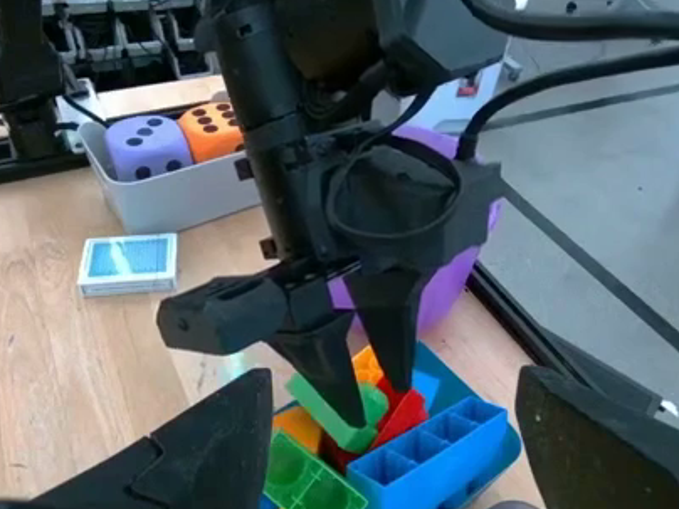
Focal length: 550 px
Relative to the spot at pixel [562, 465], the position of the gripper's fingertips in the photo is higher.
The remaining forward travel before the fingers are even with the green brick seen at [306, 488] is 15 centimetres.
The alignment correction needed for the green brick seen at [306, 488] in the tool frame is 3 centimetres left and 15 centimetres down.
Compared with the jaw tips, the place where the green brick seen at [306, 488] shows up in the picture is lower.
